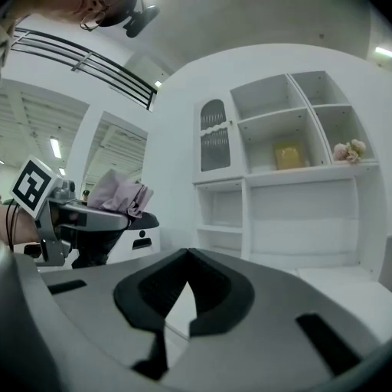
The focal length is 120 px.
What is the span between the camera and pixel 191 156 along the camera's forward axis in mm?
1059

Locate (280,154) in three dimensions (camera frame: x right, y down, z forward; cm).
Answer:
(48.5, -23.0, 56.6)

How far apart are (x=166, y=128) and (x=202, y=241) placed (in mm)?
1446

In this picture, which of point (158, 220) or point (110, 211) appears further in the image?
point (158, 220)

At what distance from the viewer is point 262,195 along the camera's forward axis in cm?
68.3

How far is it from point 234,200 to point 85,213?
0.771 metres

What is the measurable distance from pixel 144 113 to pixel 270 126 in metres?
2.004

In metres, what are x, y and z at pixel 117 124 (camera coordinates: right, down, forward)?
(-1.208, -1.116, 1.399)

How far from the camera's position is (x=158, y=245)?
89.9 cm

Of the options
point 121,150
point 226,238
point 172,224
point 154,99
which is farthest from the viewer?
point 121,150

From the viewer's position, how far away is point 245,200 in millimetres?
521

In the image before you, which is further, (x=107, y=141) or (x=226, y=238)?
(x=107, y=141)

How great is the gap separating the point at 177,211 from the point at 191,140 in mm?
720

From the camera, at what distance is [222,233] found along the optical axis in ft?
2.597

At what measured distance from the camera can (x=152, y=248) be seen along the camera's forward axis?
840 mm

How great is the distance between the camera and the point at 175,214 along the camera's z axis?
1.096 m

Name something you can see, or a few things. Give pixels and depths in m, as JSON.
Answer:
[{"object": "umbrella", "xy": [120, 193], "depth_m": 0.161}]

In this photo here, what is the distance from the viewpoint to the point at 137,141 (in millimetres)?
2280
